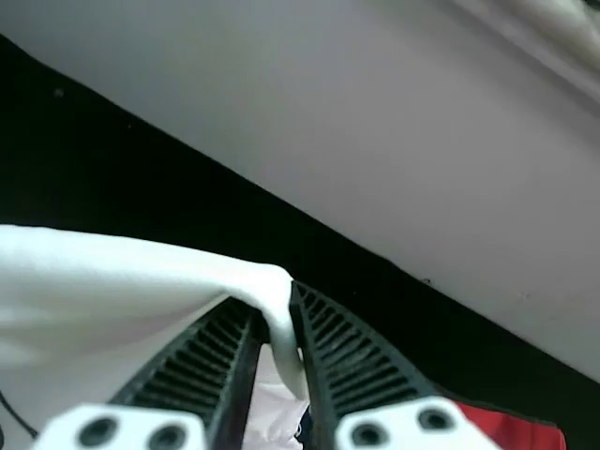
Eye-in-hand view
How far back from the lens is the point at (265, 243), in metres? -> Around 0.388 metres.
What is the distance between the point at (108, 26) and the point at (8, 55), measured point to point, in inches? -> Around 4.5 inches.
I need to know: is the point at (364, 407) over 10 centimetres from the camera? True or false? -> False.
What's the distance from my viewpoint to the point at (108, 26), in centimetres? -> Around 33.2 centimetres.
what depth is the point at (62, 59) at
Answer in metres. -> Around 0.377 metres.
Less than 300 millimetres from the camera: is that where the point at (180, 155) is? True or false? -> False.
